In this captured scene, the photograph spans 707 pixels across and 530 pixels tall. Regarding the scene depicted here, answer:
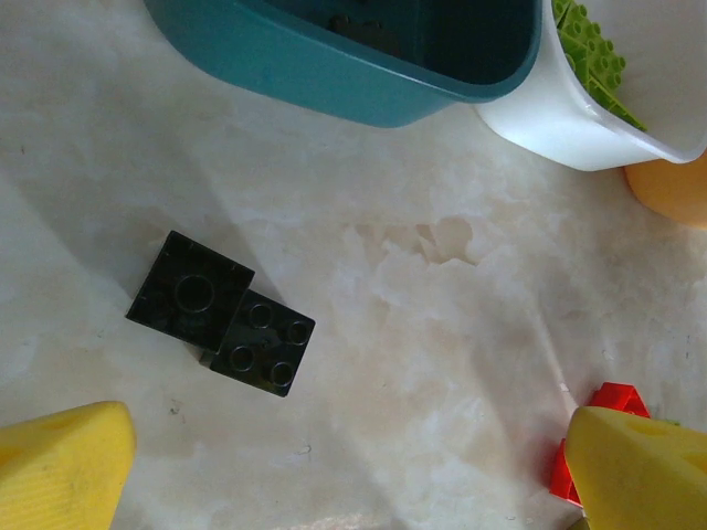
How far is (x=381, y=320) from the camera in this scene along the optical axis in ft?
0.688

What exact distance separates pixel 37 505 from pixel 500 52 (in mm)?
214

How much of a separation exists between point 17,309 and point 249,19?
117 mm

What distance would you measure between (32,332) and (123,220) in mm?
48

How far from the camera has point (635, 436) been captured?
2.96 inches

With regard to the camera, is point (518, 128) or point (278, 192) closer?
point (278, 192)

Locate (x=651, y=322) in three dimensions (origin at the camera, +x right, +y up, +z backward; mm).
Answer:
(235, -42, -331)

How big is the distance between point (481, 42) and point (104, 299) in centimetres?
19.5

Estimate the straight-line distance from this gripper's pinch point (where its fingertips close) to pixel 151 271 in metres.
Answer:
0.086

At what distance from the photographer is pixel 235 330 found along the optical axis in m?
0.154

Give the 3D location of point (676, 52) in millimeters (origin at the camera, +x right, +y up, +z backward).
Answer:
(217, 142, -283)

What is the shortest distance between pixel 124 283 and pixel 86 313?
0.62 inches

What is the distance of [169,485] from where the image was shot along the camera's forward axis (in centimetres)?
15.8

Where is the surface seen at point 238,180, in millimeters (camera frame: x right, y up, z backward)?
(-45, 37, -181)

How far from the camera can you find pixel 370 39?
18.1cm

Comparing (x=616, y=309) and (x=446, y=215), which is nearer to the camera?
(x=446, y=215)

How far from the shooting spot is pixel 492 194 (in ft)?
0.839

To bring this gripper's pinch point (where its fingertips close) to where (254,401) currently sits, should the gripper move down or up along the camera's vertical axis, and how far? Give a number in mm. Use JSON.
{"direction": "down", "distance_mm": 20}

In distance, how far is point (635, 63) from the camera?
0.995 feet

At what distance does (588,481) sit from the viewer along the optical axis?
8.6 cm

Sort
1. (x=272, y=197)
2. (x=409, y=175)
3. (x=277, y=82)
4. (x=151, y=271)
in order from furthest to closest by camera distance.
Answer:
(x=409, y=175)
(x=272, y=197)
(x=277, y=82)
(x=151, y=271)

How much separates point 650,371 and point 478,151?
0.222 m

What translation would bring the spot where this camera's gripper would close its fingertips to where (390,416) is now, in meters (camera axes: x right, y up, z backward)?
(0.020, -0.037, -0.114)

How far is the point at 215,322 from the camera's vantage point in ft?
0.489

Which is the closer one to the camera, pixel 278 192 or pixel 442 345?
pixel 278 192

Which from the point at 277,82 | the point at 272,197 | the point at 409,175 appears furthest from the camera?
the point at 409,175

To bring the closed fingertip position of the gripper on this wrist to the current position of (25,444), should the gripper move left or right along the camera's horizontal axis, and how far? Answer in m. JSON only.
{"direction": "left", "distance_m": 0.054}
